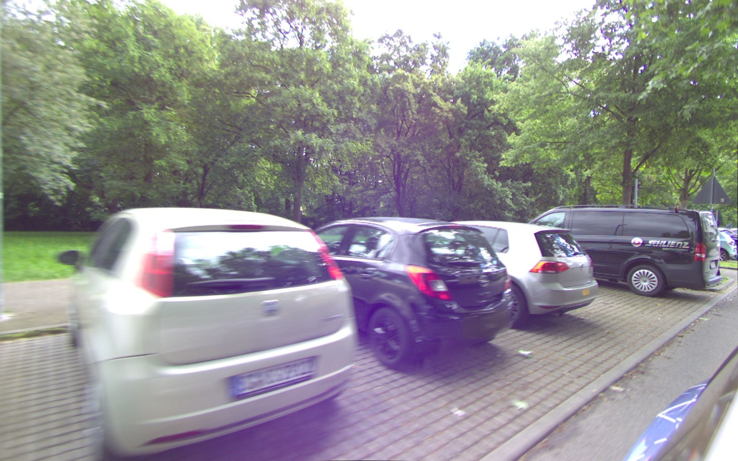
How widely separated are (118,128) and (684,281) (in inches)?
758

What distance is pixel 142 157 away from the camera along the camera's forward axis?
17048 millimetres

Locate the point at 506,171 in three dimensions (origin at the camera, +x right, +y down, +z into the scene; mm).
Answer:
(9881, -3694, 26556)

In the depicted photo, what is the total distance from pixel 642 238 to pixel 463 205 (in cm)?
1362

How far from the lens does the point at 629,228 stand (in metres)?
8.57

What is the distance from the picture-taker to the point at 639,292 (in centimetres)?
837

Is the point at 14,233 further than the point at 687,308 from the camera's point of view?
Yes

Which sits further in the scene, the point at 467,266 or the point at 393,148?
the point at 393,148

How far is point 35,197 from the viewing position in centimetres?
3262

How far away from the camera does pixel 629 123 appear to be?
431 inches

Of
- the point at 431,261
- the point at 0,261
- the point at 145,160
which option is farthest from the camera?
the point at 145,160

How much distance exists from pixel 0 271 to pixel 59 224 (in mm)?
36521

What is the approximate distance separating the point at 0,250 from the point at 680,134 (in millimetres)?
18173

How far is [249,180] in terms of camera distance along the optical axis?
31.9 meters

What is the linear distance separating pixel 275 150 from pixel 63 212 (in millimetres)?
25245

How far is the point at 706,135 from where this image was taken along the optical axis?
1166cm

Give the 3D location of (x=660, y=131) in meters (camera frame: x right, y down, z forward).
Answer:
(9.32, -2.86, 11.98)

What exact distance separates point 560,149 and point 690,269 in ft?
16.3

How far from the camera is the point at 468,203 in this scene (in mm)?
21897

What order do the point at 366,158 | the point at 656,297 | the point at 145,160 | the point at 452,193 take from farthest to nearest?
the point at 366,158, the point at 452,193, the point at 145,160, the point at 656,297

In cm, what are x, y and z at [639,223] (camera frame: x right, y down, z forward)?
(605, -5, 838)

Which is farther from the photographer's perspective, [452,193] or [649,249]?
[452,193]

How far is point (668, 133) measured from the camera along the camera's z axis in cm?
1160
